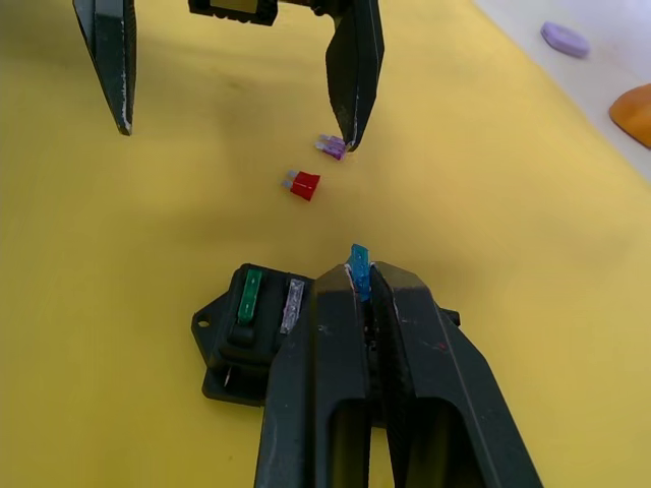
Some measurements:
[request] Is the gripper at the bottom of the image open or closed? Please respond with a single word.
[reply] Closed
[request] Distance of the spot at 457,352 from the lens? (Unit: cm) Number only.
[reply] 6.6
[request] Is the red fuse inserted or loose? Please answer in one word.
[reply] Loose
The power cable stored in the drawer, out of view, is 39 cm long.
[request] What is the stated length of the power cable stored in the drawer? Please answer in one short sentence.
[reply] The power cable is 39 cm long.
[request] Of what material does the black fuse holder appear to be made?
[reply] Hard black plastic
